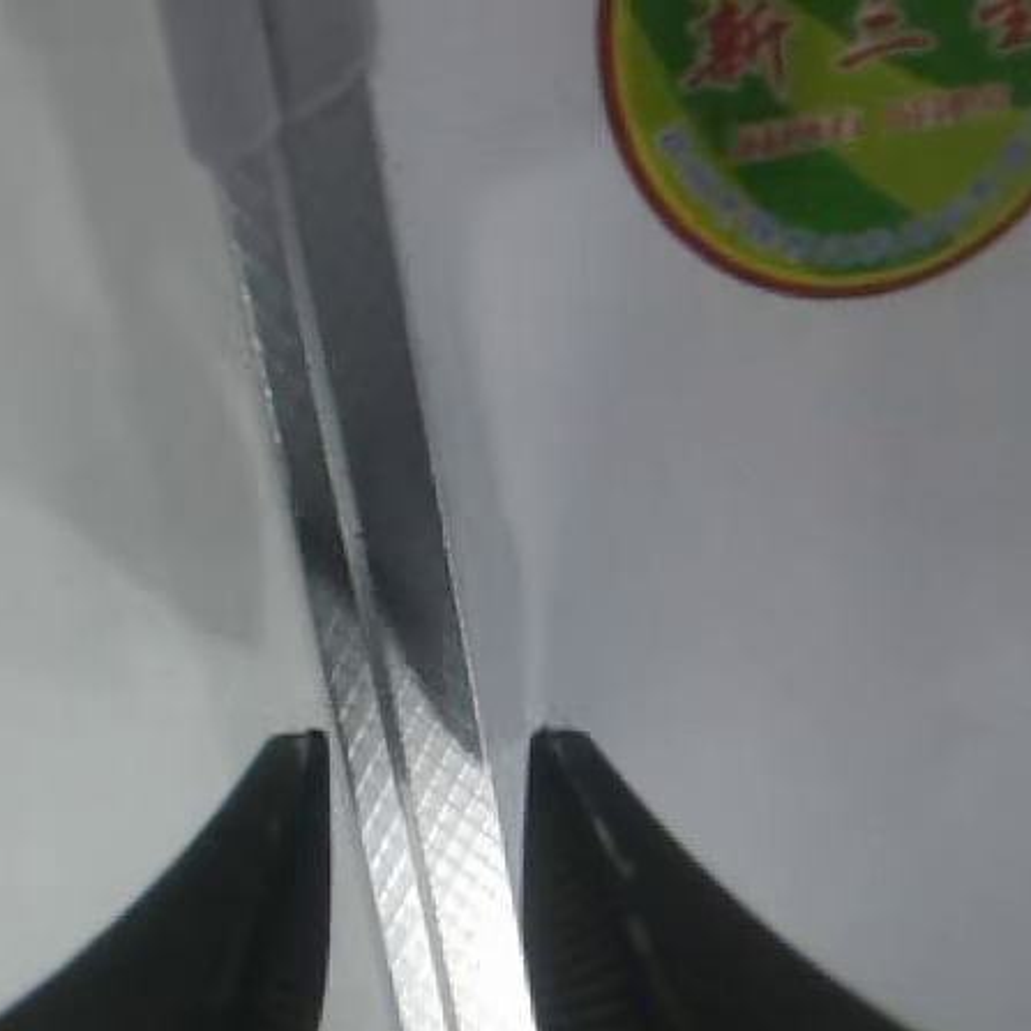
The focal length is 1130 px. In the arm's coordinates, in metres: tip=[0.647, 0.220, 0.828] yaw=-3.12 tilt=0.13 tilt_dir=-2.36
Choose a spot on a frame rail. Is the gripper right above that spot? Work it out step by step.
Frame rail: at (360, 529)
Going straight down, the gripper lands at: (415, 765)
Gap right in the picture ≈ -0.006 m
Gap up in the picture ≈ 0.030 m
Picture right, in the arm's axes = (cos(yaw), sin(yaw)) = (cos(-3.12), sin(-3.12)) = (-1.000, -0.022)
Picture up, in the arm's axes = (-sin(yaw), cos(yaw)) = (0.022, -1.000)
Move = gap right × picture right + gap up × picture up = -0.006 × (-1.000, -0.022) + 0.030 × (0.022, -1.000) = (0.007, -0.030) m
New position = tip + move = (0.647, 0.220) + (0.007, -0.030) = (0.654, 0.190) m
Distance to move = √(0.007² + (-0.030)²) = 0.031 m
Lined up (within 0.02 m)? 0.031 ≥ 0.02, so no
